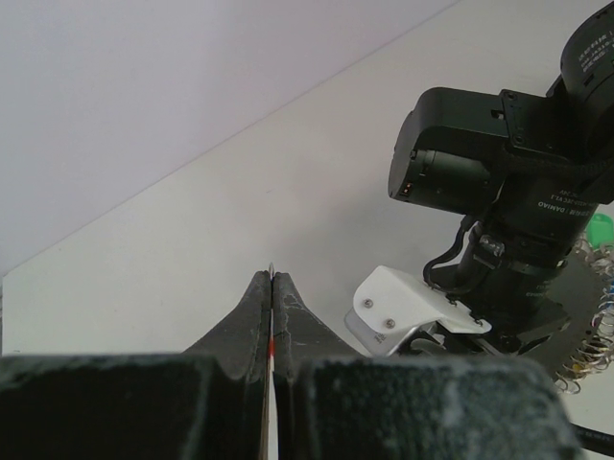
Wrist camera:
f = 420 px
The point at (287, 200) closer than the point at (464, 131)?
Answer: Nope
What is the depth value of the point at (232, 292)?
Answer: About 20.8 inches
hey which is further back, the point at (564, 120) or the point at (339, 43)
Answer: The point at (339, 43)
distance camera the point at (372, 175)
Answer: About 22.7 inches
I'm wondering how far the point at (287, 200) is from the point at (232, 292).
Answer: About 6.0 inches
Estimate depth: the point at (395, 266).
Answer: About 18.8 inches
